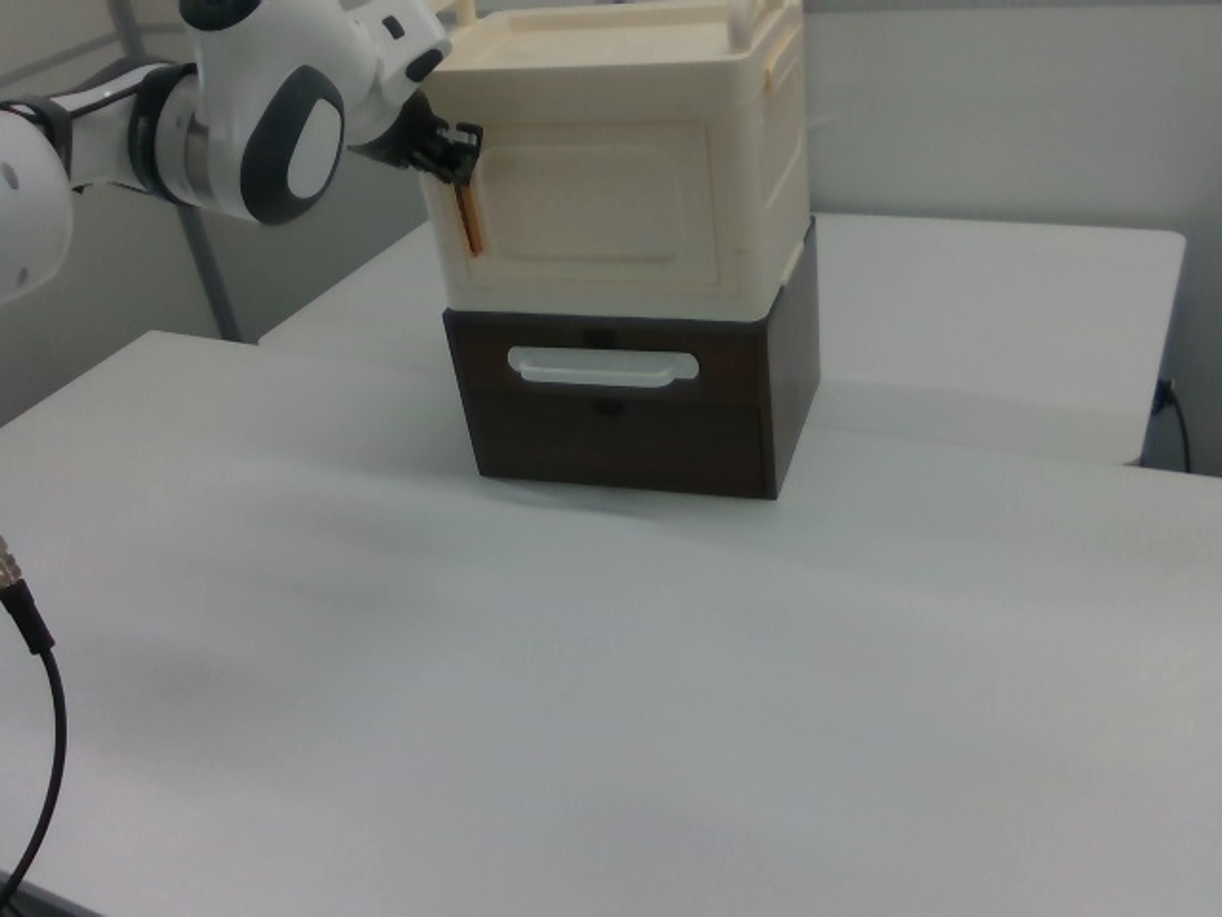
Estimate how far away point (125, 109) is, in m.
0.822
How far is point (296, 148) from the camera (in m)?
0.806
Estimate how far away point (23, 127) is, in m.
0.638
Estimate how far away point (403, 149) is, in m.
0.973
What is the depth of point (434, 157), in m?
1.030
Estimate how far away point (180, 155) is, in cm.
81.4
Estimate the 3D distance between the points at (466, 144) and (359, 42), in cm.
15.9
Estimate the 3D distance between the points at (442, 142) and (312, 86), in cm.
19.9
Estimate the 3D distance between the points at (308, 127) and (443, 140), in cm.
20.6
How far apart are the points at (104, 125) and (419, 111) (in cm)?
25.2
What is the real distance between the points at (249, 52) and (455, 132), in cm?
25.1
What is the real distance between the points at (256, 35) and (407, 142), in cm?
20.7
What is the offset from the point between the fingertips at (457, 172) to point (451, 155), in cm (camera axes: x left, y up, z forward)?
-0.2, 0.3, -5.3
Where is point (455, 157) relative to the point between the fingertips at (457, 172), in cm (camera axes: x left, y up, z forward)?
-0.6, 0.0, -5.7
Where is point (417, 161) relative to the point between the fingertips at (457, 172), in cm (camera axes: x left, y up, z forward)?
2.9, -0.4, -5.9
